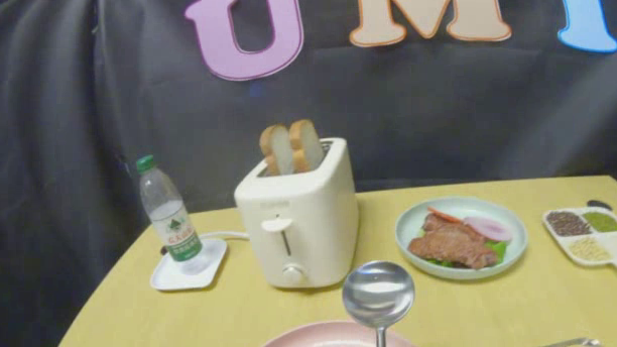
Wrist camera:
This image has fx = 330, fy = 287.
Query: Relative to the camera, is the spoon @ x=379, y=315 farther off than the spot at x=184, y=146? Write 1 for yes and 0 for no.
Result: 0
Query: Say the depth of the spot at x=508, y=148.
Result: 67.2 centimeters or so.
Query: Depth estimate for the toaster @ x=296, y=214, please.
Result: Somewhere near 38.3 centimeters.
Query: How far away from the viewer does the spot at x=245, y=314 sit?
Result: It's about 41.5 centimeters away.
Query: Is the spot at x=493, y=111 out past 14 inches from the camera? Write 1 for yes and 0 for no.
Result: 1
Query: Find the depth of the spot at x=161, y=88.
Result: The spot at x=161, y=88 sits about 79.1 centimeters away.
